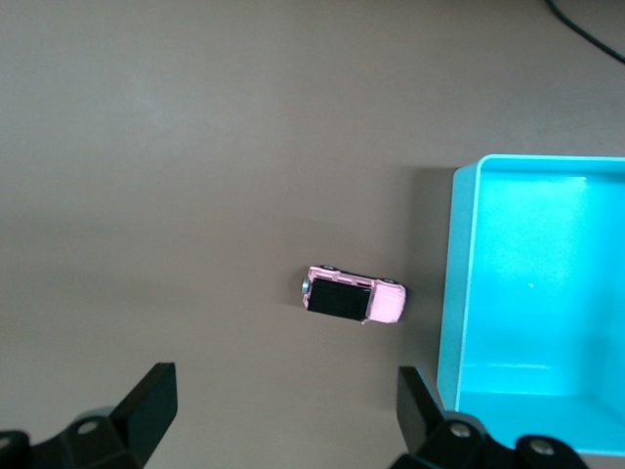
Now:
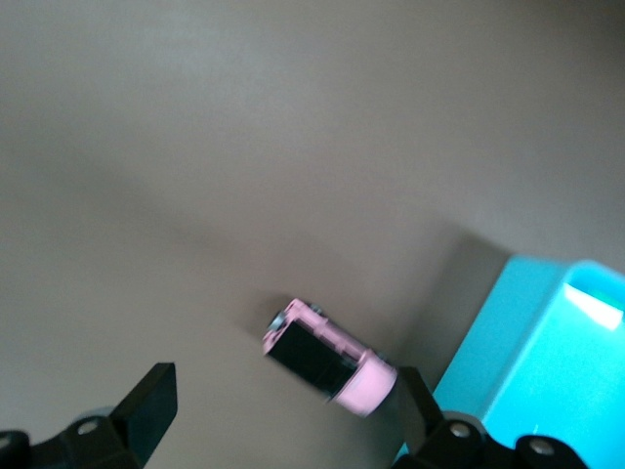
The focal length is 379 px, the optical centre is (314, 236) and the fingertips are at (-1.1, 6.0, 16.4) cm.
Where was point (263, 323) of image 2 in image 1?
[297, 292]
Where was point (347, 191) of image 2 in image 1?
[319, 178]
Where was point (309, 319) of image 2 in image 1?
[324, 275]
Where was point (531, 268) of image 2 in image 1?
[464, 175]
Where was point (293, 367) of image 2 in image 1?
[328, 312]
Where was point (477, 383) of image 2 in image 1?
[460, 275]
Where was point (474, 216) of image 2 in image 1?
[416, 155]
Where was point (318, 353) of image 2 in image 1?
[340, 294]
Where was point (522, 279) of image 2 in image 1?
[462, 186]
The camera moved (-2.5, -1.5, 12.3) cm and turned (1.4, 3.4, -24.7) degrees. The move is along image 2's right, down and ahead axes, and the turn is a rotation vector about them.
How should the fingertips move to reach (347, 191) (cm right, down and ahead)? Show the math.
Same point in image 1: (319, 178)
Lens distortion: small
Corrected for the turn = (319, 178) rotated by (-1.4, -3.4, 24.7) degrees = (319, 190)
Parallax in x = 319 - 347 = -28 px
Pixels from centre = 319 - 314 = 5 px
Depth = (focal length · move right - pixels from centre · move ahead) / parallax = (379 · (-2.5) - 5 · 12.3) / (-28) = (-947.5 - 61.5) / (-28) = -1009 / (-28) = 36.0 cm
Right of the camera = (x - centre x) · depth / focal length = (347 - 314) · 36.0 / 379 = 3.1 cm
Down from the camera = (y - centre y) · depth / focal length = (191 - 236) · 36.0 / 379 = -4.3 cm
From the fingertips = (right, down, depth) - fingertips = (3.1, -4.3, 36.0) - (-1.1, 6.0, 16.4) = (4.2, -10.3, 19.6) cm
Would the fingertips close on that exact spot? no
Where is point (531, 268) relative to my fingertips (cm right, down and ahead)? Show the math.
Same point in image 1: (464, 175)
Lens distortion: small
Corrected for the turn = (464, 175) rotated by (-1.4, -3.4, 24.7) degrees = (448, 247)
Parallax in x = 448 - 531 = -83 px
Pixels from centre = 448 - 314 = 134 px
Depth = (focal length · move right - pixels from centre · move ahead) / parallax = (379 · (-2.5) - 134 · 12.3) / (-83) = (-947.5 - 1648.2) / (-83) = -2595.7 / (-83) = 31.3 cm
Right of the camera ≈ 18.1 cm
Down from the camera ≈ 2.7 cm
From the fingertips = (right, down, depth) - fingertips = (18.1, 2.7, 31.3) - (-1.1, 6.0, 16.4) = (19.2, -3.3, 14.9) cm
Would the fingertips close on that exact spot? no
